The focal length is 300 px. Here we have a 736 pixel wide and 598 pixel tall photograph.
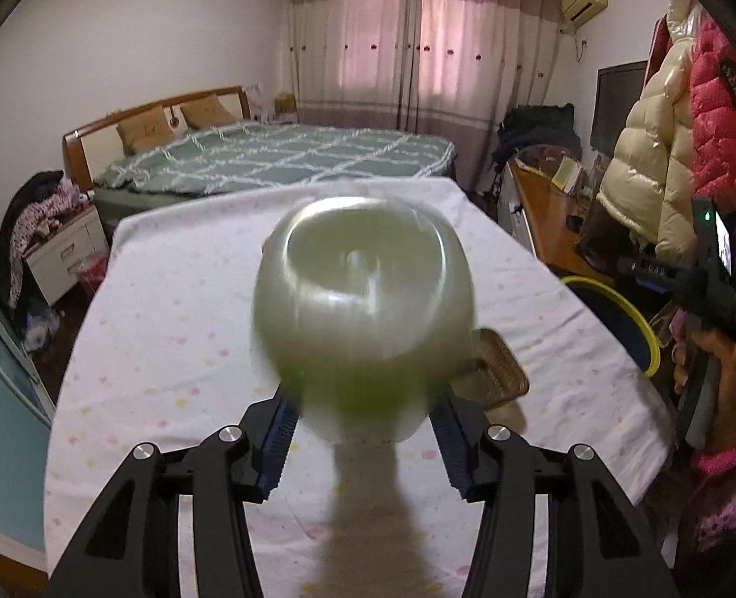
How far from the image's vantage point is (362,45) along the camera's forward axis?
93.04 inches

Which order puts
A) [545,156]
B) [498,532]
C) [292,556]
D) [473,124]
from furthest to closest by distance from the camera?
[473,124], [545,156], [292,556], [498,532]

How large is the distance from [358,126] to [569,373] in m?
3.310

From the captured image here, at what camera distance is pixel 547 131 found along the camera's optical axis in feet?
6.125

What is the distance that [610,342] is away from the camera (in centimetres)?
27.1

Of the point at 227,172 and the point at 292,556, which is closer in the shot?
the point at 292,556

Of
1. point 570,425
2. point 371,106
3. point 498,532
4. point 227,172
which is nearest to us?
point 498,532

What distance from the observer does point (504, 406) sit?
21.1 centimetres

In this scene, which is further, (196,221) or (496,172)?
(496,172)

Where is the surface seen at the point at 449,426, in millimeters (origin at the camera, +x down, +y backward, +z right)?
(40, -87, 26)

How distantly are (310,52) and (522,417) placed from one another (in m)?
3.773

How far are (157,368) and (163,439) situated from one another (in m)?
0.073

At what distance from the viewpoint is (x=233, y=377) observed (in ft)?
0.711

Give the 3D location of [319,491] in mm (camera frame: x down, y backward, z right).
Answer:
(119, -158, -29)

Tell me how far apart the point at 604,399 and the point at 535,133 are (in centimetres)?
250.7

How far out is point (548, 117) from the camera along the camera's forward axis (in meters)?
1.952

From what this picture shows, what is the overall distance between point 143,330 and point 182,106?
2.673 metres

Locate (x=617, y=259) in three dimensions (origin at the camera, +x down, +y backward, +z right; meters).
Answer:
(-0.122, -0.685, 0.765)

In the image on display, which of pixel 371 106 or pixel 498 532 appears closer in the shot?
pixel 498 532

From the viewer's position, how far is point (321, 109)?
2.912 metres

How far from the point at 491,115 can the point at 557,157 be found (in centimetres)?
113.1

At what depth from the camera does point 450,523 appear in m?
0.144

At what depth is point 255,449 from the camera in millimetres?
72
